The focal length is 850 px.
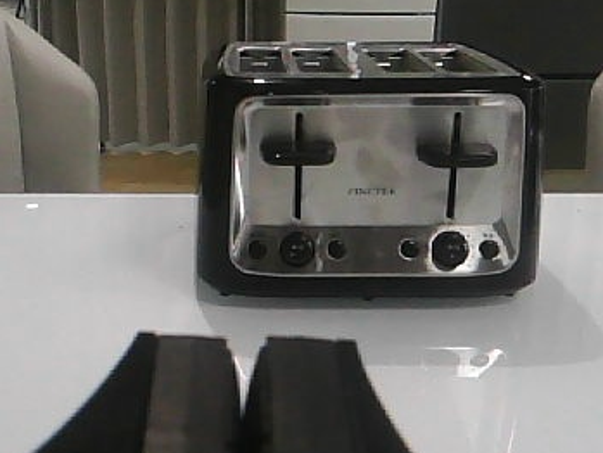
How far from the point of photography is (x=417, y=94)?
1.993 feet

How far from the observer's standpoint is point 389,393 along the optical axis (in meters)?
0.536

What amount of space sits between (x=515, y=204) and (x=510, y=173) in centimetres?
2.4

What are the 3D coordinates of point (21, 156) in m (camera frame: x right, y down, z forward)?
(-0.542, -0.136, 1.611)

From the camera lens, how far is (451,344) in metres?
0.598

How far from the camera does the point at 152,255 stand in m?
0.748

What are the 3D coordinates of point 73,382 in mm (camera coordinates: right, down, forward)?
(-145, 99, 532)

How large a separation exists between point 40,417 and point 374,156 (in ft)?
0.962

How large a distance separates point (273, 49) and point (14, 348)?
36.5 cm

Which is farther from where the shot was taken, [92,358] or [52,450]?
[92,358]

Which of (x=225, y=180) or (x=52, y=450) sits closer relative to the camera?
(x=52, y=450)

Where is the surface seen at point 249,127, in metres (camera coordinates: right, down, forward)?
(-0.038, -0.072, 0.611)

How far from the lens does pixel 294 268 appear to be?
635 mm

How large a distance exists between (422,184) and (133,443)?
55.5 centimetres

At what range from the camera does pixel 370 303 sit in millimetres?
660

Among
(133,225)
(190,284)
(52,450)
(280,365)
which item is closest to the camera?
(52,450)

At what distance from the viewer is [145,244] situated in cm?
77.1

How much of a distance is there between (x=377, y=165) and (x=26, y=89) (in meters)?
1.126

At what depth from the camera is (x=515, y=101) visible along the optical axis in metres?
0.612

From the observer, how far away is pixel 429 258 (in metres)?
0.640

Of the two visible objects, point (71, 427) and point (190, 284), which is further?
point (190, 284)

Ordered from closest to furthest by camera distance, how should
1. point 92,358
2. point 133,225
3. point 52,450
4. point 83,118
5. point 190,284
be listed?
point 52,450 → point 92,358 → point 190,284 → point 133,225 → point 83,118

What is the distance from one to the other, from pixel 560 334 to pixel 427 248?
0.361ft
